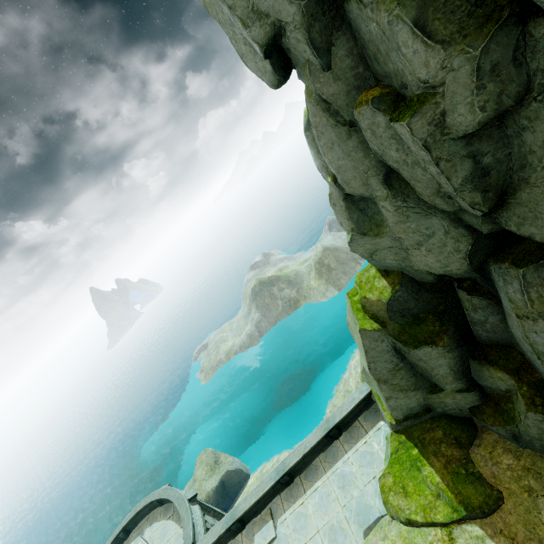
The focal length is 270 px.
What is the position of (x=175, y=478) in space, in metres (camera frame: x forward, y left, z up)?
(45.22, 16.04, -34.27)

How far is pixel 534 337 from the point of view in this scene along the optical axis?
7.75m

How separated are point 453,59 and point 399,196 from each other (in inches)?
141

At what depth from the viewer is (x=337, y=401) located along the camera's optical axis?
2898cm

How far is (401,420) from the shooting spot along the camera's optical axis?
1238cm

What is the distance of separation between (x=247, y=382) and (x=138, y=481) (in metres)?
31.5

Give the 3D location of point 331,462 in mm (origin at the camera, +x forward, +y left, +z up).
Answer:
(14281, -3102, -10019)

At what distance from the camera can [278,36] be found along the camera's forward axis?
5.98 m

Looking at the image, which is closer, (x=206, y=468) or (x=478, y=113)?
(x=478, y=113)

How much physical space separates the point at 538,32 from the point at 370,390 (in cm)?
1476

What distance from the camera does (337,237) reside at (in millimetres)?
51688

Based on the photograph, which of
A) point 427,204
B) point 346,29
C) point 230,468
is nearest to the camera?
point 346,29

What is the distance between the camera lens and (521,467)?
9133 millimetres

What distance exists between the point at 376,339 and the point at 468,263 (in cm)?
468

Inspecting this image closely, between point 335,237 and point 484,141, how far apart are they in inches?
1897

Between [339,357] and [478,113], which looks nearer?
[478,113]

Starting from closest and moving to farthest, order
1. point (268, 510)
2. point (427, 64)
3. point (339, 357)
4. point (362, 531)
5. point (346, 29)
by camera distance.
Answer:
point (427, 64), point (346, 29), point (362, 531), point (268, 510), point (339, 357)

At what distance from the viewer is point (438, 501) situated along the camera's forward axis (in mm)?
9828

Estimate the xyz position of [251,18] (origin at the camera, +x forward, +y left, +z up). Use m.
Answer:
(5.83, 0.45, 5.44)

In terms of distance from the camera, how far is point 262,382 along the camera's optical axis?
152 feet

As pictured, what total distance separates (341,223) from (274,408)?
39.4 m

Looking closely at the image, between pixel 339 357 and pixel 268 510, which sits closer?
pixel 268 510

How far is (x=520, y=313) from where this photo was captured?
7715 mm
